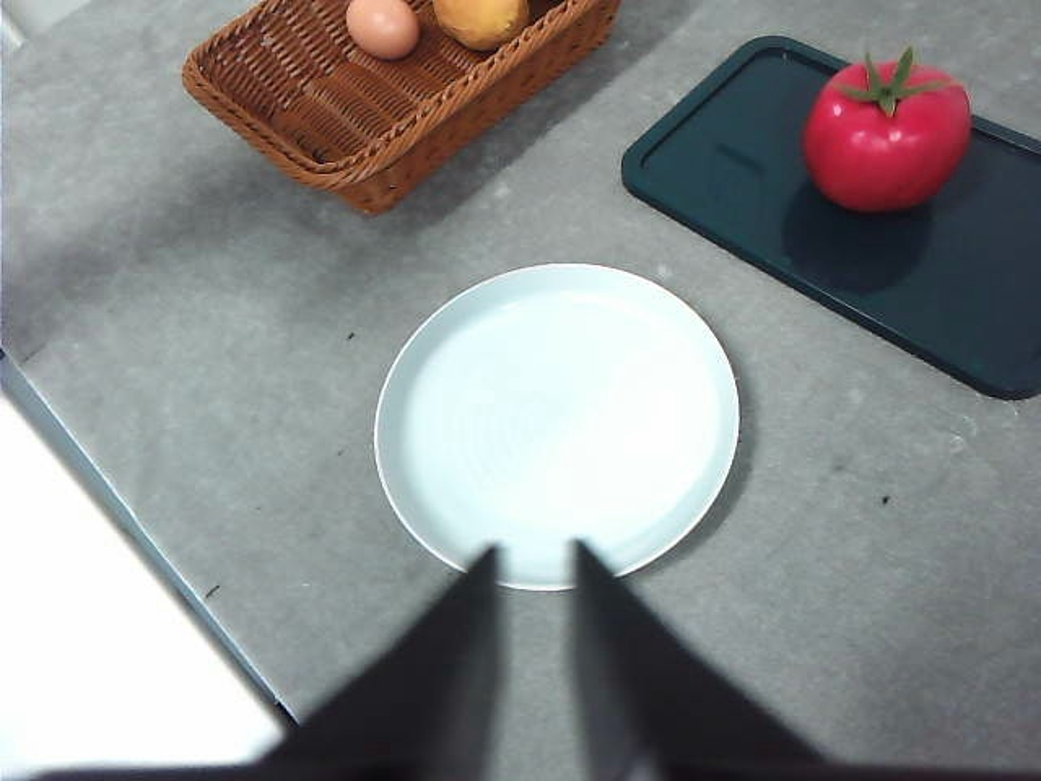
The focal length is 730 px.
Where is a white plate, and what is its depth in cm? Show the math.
Pixel: (558, 407)
Opposite edges: (379, 468), (733, 382)
Size in the image = sqrt((733 - 379)^2 + (468 - 382)^2) = 364 px
Actual size: about 18.3 cm
Depth = focal length * actual size / size in the image = 730 * 18.3 / 364 = 36.7 cm
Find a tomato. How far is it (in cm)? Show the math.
Pixel: (887, 126)
Opposite edges: (822, 92), (948, 176)
Size in the image = sqrt((948 - 822)^2 + (176 - 92)^2) = 151 px
Actual size: about 7.8 cm
Depth = focal length * actual size / size in the image = 730 * 7.8 / 151 = 37.7 cm
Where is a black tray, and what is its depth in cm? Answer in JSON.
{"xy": [940, 277], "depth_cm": 39.1}
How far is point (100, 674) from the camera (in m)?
0.35
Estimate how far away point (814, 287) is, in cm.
39.5
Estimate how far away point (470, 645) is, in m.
0.09
